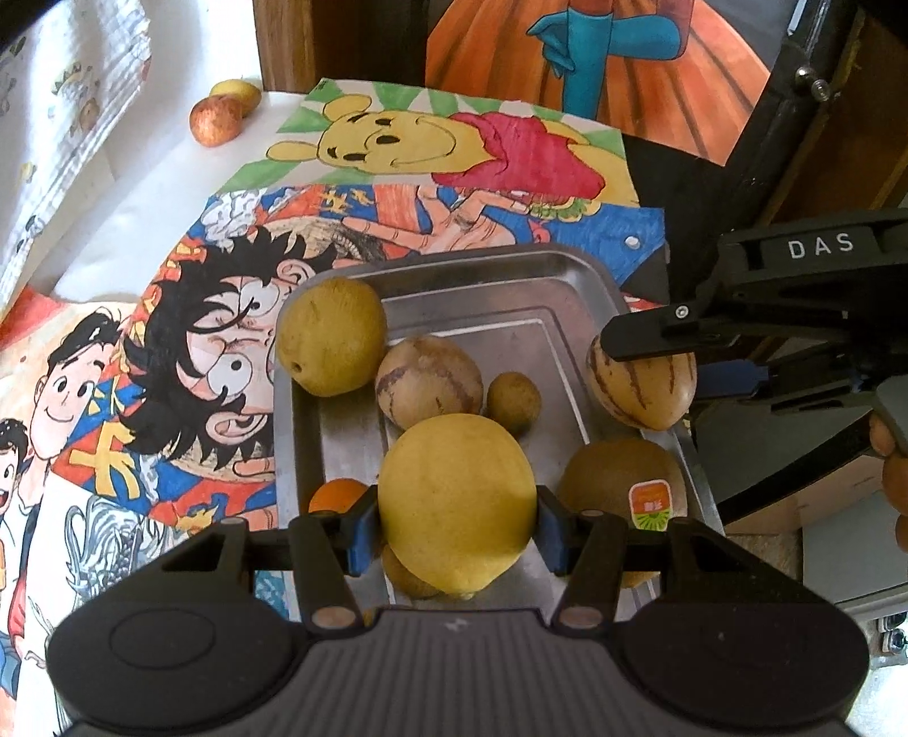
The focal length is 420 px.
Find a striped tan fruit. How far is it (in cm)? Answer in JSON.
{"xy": [427, 377], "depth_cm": 17.9}
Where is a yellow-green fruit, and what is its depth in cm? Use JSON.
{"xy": [455, 482], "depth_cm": 11.5}
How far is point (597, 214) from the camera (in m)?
0.27
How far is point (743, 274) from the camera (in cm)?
9.2
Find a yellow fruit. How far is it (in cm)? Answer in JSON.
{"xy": [244, 90], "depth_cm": 35.1}
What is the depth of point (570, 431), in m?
0.21
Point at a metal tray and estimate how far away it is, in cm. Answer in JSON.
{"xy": [528, 310], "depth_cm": 24.6}
